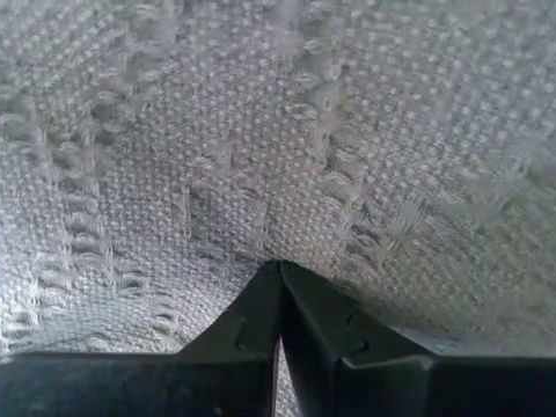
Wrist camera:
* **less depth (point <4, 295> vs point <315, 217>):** point <315, 217>
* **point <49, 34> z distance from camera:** 7.6 cm
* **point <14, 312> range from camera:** 11.5 cm
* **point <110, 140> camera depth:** 8.7 cm
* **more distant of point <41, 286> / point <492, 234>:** point <41, 286>
